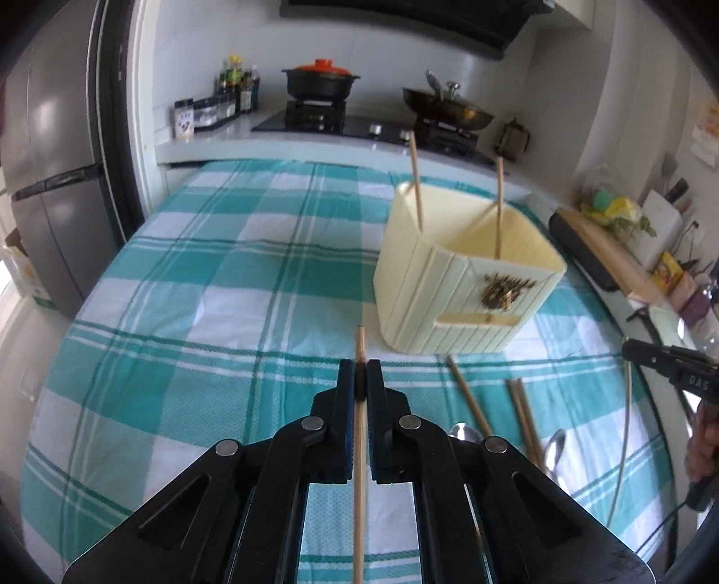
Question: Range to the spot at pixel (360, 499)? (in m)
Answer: 0.101 m

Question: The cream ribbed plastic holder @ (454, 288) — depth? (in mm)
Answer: 203 mm

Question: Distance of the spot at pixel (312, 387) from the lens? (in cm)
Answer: 22.8 cm

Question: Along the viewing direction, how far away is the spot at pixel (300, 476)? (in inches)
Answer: 2.1 in

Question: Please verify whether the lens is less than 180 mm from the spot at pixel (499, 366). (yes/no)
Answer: No

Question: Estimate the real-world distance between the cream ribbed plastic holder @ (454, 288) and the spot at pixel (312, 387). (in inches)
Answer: 5.6 in

